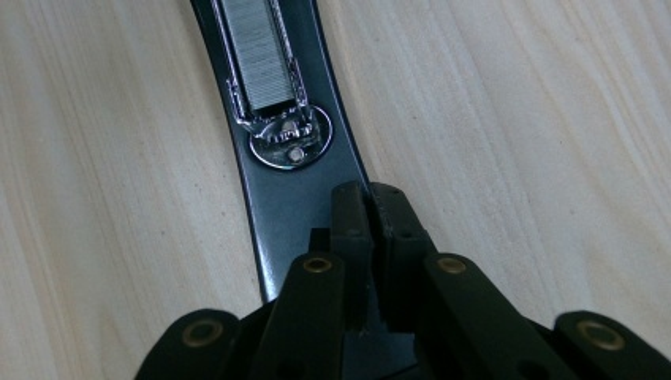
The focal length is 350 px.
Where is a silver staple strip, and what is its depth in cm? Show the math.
Pixel: (260, 54)
Edges: (237, 56), (281, 44)
Size in the image = √((281 - 237)² + (56 - 44)²) = 46 px
Real size ≈ 1.6 cm
Distance from the camera = focal length · real size / size in the image = 350 · 1.6 / 46 = 12.2 cm
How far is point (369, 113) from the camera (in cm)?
13.1
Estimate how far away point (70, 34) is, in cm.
13.7
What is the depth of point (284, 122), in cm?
12.4
